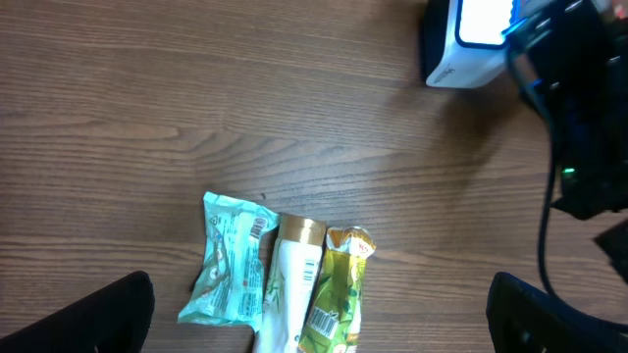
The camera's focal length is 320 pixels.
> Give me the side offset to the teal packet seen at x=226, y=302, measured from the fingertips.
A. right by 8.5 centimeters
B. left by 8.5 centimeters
B. left by 8.5 centimeters
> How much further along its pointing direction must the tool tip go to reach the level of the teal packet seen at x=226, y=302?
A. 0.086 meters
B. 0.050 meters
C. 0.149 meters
C. 0.149 meters
